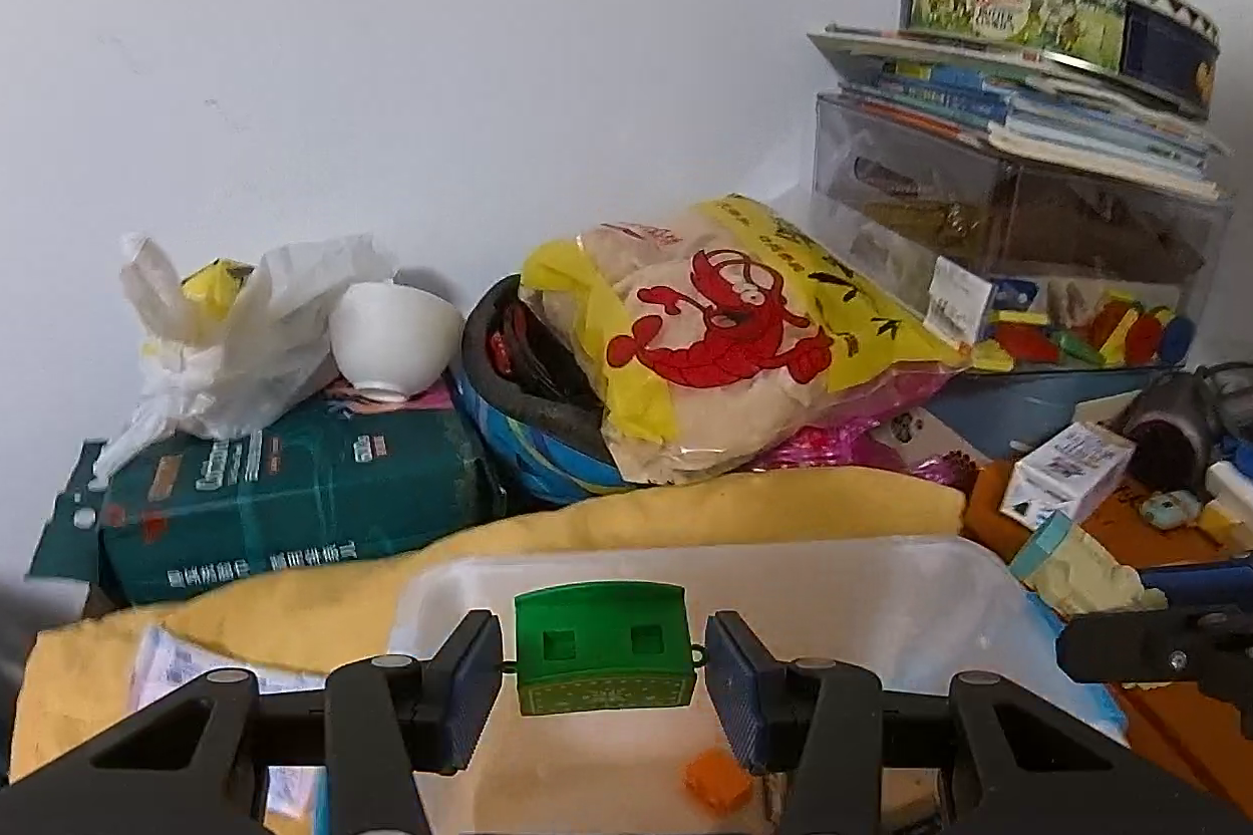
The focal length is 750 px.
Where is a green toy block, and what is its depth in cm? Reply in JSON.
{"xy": [604, 651], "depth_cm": 14.5}
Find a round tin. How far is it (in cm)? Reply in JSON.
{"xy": [1055, 9], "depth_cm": 33.1}
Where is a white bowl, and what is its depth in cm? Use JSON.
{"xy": [393, 335], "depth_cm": 49.0}
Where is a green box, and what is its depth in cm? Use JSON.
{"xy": [283, 501], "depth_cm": 43.6}
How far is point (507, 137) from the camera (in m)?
0.550
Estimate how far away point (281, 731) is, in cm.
8.6
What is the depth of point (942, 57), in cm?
42.1
